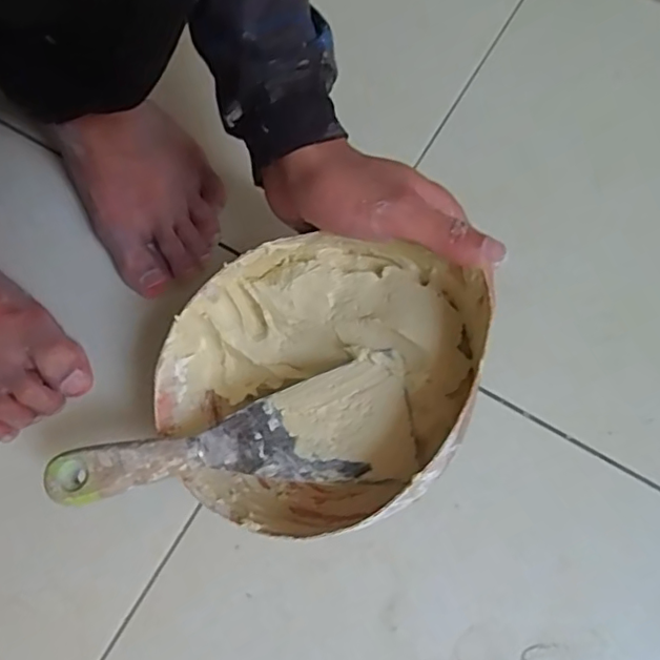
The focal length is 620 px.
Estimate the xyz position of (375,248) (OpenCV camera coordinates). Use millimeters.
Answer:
(27, -48, 364)

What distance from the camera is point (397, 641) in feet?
1.279

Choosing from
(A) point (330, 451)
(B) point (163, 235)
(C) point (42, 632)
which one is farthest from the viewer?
(B) point (163, 235)

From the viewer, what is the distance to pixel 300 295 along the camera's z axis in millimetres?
368

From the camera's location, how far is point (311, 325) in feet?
1.218

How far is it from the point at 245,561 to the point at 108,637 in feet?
0.310

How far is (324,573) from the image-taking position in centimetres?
40.1

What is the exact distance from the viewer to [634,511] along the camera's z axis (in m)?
0.419

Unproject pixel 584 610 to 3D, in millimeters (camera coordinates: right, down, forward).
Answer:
(162, 178, 394)

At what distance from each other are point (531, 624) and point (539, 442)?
11.6 cm

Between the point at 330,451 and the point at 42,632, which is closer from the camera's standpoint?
the point at 330,451

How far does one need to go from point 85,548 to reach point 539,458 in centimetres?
30.9

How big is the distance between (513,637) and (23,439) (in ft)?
1.134

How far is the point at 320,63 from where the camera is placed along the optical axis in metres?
0.322

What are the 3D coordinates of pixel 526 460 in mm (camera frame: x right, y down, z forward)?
(135, 90, 427)

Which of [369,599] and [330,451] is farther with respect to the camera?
[369,599]

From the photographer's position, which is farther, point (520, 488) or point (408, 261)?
point (520, 488)

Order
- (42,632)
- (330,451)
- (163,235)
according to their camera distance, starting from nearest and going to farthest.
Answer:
(330,451) → (42,632) → (163,235)

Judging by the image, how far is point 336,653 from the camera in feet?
1.273

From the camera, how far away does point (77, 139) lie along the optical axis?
1.427 feet

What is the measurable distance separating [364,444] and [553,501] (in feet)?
0.538

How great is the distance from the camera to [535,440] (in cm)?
43.2

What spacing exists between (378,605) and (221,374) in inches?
7.02
